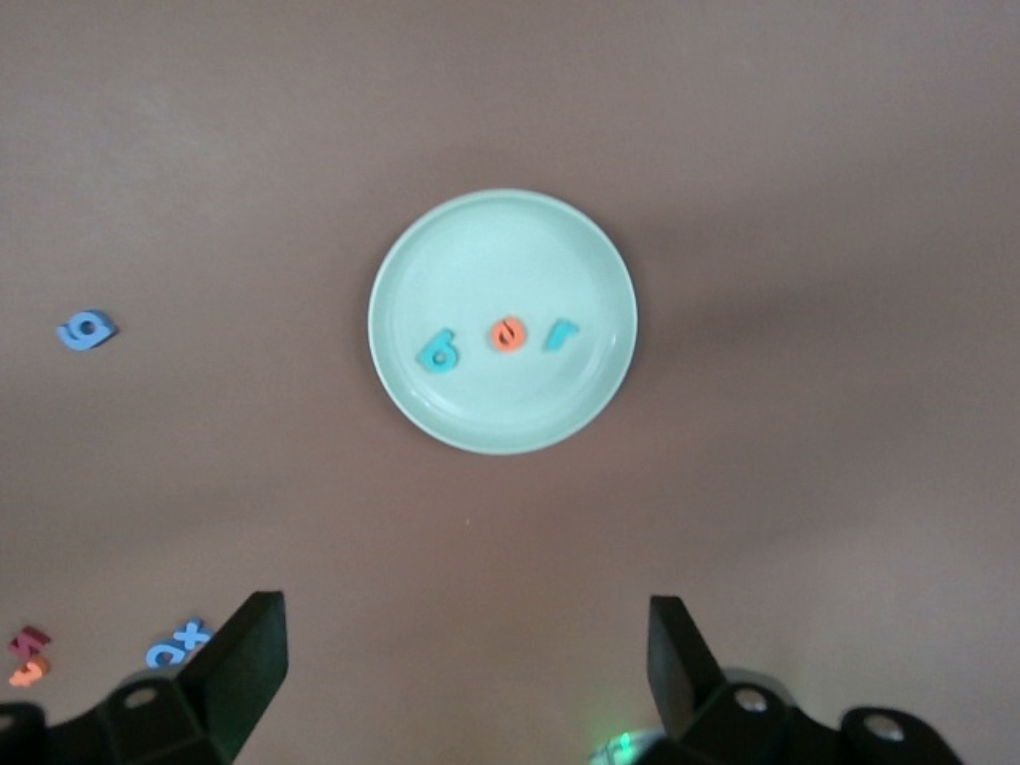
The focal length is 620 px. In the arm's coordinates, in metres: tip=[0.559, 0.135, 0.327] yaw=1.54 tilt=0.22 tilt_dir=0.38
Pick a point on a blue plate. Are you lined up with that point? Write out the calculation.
Blue plate: pixel (504, 306)
Spot straight below the gripper: (456, 331)
Offset right in the image ≈ 0.036 m
Offset up in the image ≈ 0.018 m
Image right, in the arm's axes = (cos(yaw), sin(yaw)) = (cos(1.54), sin(1.54)) = (0.031, 1.000)
Image up, in the arm's axes = (-sin(yaw), cos(yaw)) = (-1.000, 0.031)
Move = offset right · image right + offset up · image up = 0.036 · (0.031, 1.000) + 0.018 · (-1.000, 0.031) = (-0.017, 0.037) m
Target = tip + move = (0.559, 0.135) + (-0.017, 0.037) = (0.542, 0.172) m
Distance to move = √((-0.017)² + 0.037²) = 0.041 m
Lined up (within 0.02 m)? 0.041 ≥ 0.02, so no
